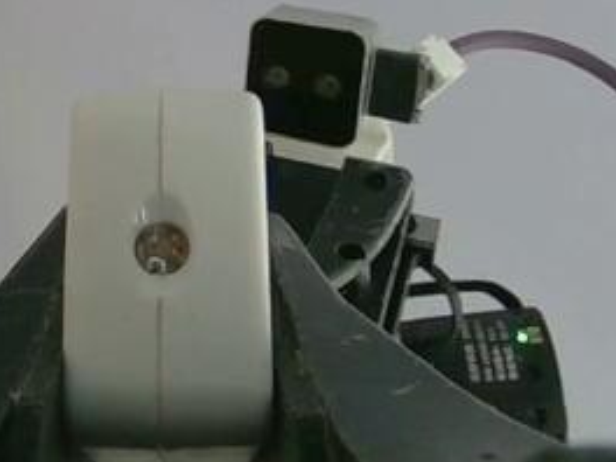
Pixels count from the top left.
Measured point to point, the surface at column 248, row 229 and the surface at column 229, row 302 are 0.8 centimeters apart.
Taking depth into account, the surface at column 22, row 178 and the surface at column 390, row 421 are 81.4 centimeters apart.
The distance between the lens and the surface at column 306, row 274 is 11.8 centimeters.
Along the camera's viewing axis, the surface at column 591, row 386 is 88.2 centimeters out.
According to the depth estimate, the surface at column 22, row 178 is 85.0 centimeters from the camera.
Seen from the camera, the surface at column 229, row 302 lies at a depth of 10.1 centimeters.
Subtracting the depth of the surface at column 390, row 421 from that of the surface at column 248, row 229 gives 2.5 centimeters.
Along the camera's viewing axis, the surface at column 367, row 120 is 35.2 centimeters out.
